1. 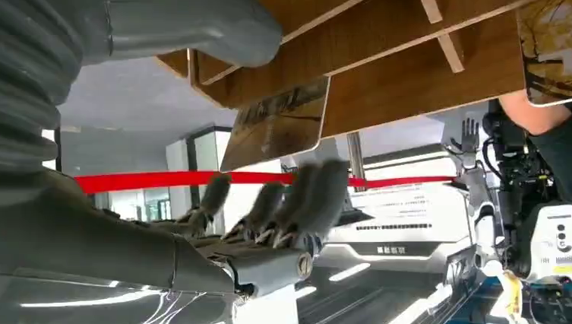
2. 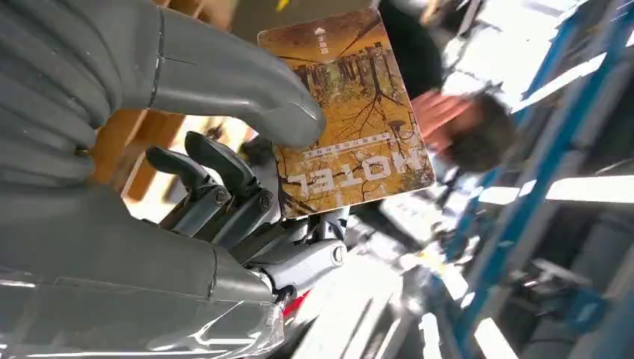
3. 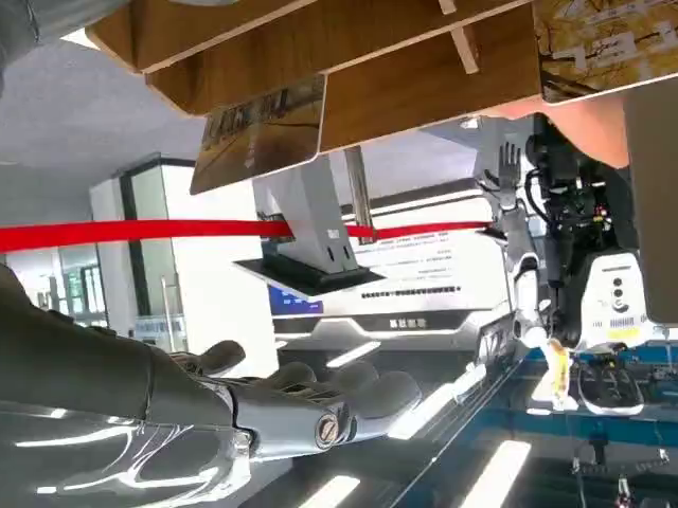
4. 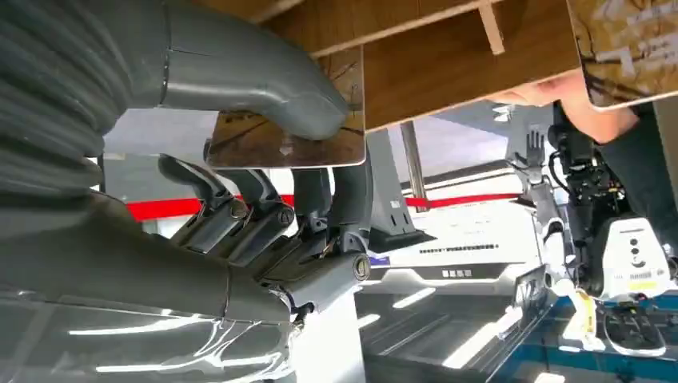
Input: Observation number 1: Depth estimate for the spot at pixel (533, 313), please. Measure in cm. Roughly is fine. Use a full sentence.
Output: The range from the camera to the spot at pixel (533, 313) is 152 cm.
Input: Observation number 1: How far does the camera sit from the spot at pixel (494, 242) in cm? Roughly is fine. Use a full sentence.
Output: The depth of the spot at pixel (494, 242) is 159 cm.
